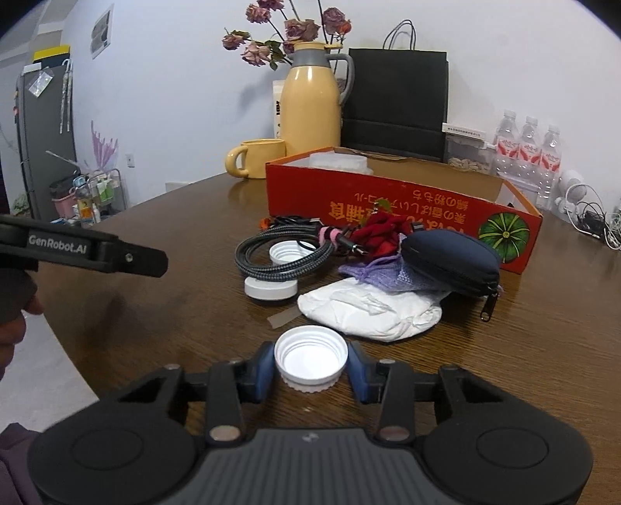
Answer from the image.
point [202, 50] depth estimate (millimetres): 809
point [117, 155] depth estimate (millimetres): 1390
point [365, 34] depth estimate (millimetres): 572
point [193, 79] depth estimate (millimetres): 900
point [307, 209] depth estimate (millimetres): 341
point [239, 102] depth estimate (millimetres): 869
